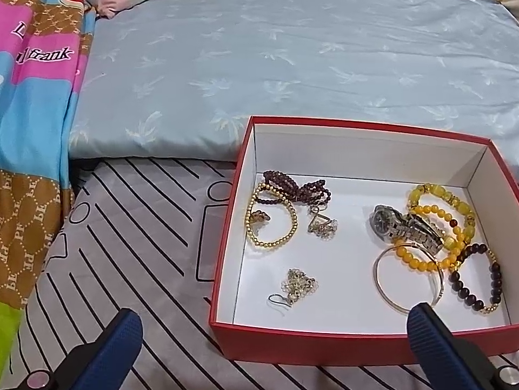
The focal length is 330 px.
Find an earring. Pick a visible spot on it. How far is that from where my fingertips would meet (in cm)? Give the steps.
Where the fingertips would meet: at (270, 297), depth ≈ 13.1 cm
Earring: at (297, 285), depth ≈ 24.1 cm
Forward = object depth - fingertip depth = 24.1 - 13.1 = 11.0 cm
Right of the fingertips ≈ 1.9 cm
Down from the fingertips ≈ 2.0 cm
Distance = sqrt(forward^2 + right^2 + down^2) = sqrt(11.0^2 + 1.9^2 + 2.0^2) = 11.3 cm
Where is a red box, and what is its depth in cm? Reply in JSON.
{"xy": [368, 166], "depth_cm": 30.2}
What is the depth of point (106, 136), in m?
0.30
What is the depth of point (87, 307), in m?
0.22
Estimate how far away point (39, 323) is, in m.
0.21
